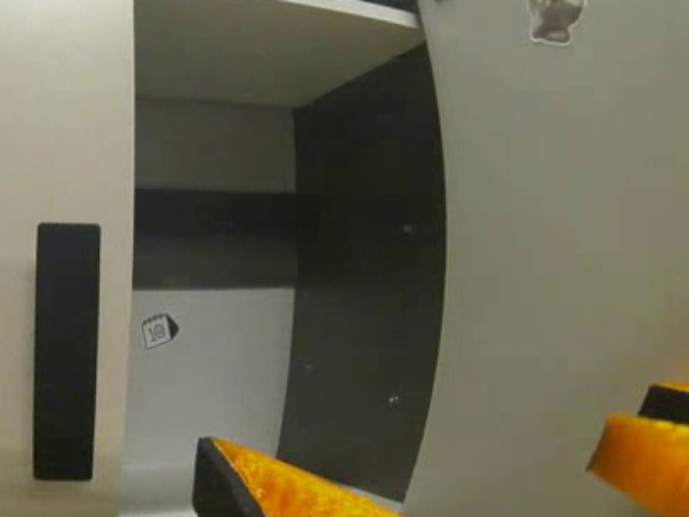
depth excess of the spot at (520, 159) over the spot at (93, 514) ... 8.6cm
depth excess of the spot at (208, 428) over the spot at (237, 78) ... 11.0cm
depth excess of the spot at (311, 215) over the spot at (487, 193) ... 25.0cm
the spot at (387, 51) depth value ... 44.4cm
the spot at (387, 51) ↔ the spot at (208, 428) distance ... 49.8cm
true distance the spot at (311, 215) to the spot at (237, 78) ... 19.5cm
